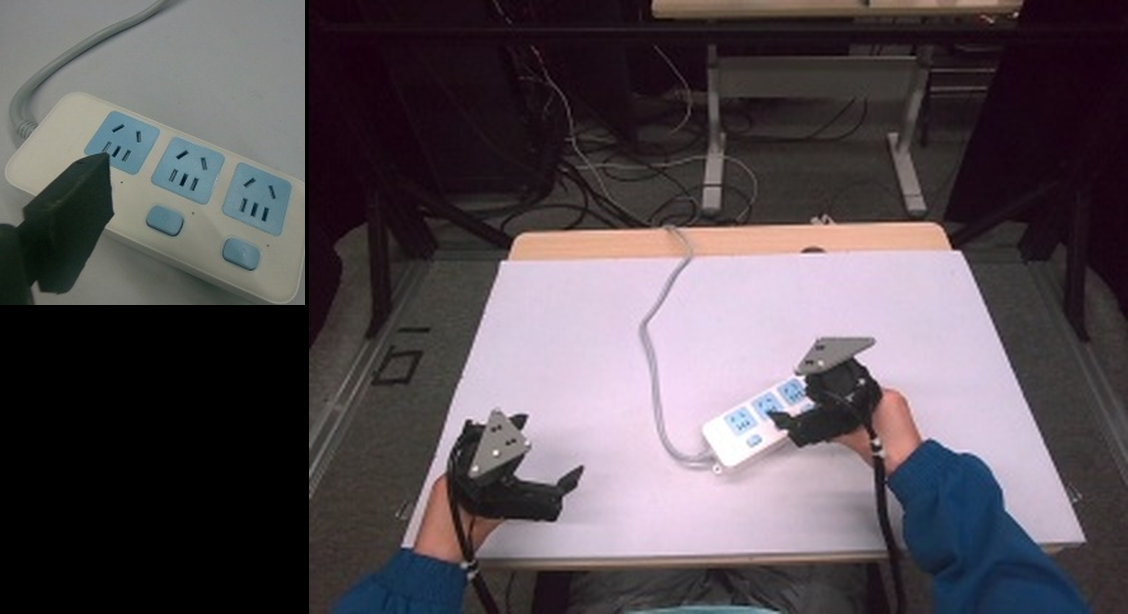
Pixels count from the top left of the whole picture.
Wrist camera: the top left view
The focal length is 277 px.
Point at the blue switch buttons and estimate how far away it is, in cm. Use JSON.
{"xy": [165, 220], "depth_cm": 14.1}
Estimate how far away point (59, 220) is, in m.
0.066
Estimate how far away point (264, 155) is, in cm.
20.1
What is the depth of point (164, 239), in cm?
13.8
